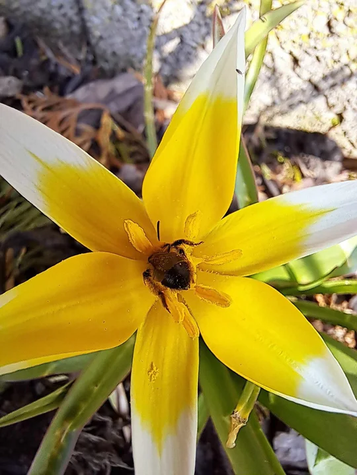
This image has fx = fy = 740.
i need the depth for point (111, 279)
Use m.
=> about 0.100 meters
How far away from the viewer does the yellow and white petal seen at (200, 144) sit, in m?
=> about 0.098 meters
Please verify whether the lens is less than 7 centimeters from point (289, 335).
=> no
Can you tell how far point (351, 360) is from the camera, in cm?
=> about 11.4 centimeters
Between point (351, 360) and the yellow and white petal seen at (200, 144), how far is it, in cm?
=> about 4.2 centimeters
